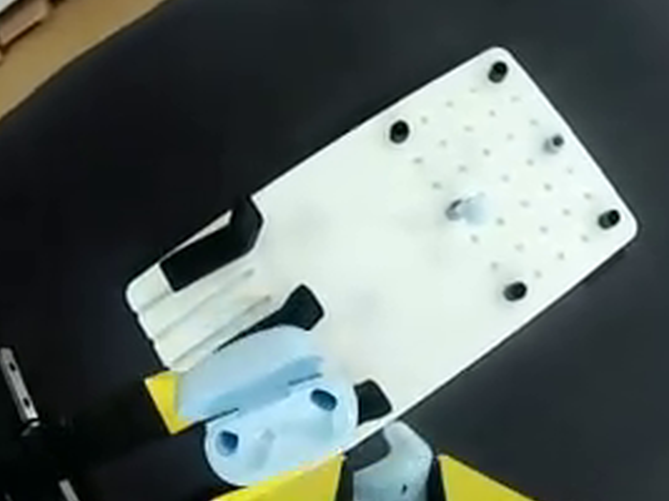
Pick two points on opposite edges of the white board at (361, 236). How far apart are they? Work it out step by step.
True size ≈ 15.8 cm
Edges: (308, 160), (458, 373)
Size in the image = √((458 − 308)² + (373 − 160)²) = 261 px
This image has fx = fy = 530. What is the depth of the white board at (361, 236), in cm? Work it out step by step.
Distance from the camera = focal length × true size ÷ size in the image = 530 × 15.8 ÷ 261 = 32.1 cm
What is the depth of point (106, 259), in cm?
30.6
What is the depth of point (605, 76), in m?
0.348
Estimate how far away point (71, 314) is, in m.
0.299
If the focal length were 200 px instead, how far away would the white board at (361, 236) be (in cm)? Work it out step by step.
Distance from the camera = focal length × true size ÷ size in the image = 200 × 15.8 ÷ 261 = 12.1 cm
